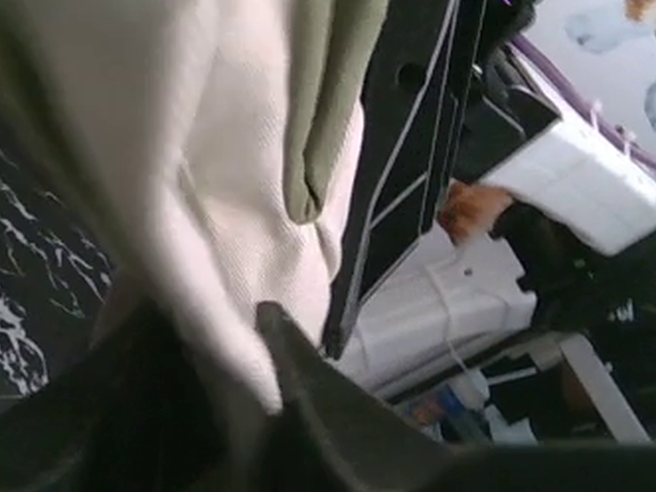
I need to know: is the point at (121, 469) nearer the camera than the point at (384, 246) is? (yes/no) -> Yes
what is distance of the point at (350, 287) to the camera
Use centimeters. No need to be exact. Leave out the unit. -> 21
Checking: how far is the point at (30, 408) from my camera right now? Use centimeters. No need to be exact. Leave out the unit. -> 9
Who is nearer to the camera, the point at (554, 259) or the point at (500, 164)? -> point at (500, 164)
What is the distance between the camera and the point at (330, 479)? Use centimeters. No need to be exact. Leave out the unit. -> 7
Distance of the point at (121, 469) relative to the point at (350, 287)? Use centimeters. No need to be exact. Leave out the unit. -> 12
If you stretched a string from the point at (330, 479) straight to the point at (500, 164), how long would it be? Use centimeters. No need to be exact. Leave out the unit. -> 34
